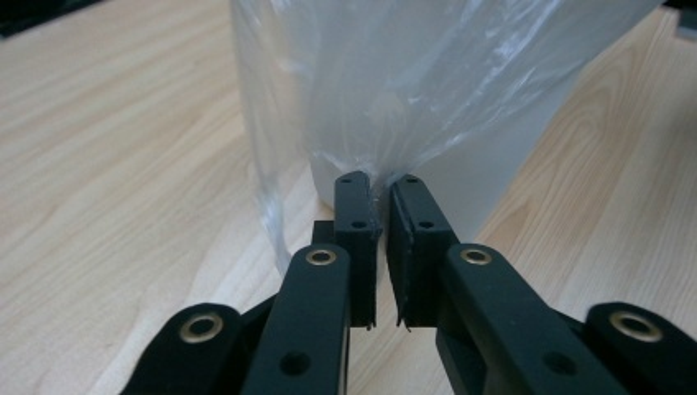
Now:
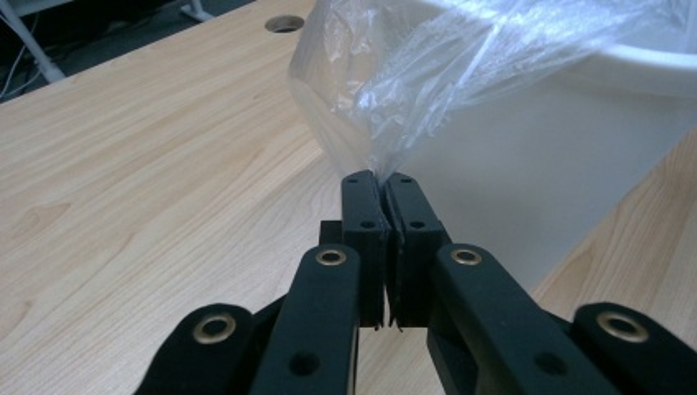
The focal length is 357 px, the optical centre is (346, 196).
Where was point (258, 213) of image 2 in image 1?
[191, 180]
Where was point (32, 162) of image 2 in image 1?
out of view
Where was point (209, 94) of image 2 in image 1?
[147, 61]
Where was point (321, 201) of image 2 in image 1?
[257, 167]
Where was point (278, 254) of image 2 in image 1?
[209, 220]
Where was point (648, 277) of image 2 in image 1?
[579, 229]
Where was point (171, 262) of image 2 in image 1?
[97, 233]
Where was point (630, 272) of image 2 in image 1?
[563, 225]
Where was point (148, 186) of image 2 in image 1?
[76, 157]
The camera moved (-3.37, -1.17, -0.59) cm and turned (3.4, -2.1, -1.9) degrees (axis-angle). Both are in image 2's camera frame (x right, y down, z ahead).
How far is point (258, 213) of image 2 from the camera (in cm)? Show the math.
Match in image 1: (191, 180)
Lens distortion: small
Without the rotation = (191, 180) rotated by (-3.4, 2.1, 1.9) degrees = (207, 196)
Parallax in x = 207 - 258 = -51 px
Pixels from centre = 207 - 346 = -139 px
Depth = (focal length * move right - pixels from centre * move ahead) / parallax = (357 * (-3.37) - (-139) * (-0.59)) / (-51) = (-1203.09 - 82.01) / (-51) = -1285.1 / (-51) = 25.2 cm
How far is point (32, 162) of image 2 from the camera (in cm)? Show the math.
Match in image 1: out of view, so can't triangulate
Estimated depth ≈ 28.6 cm
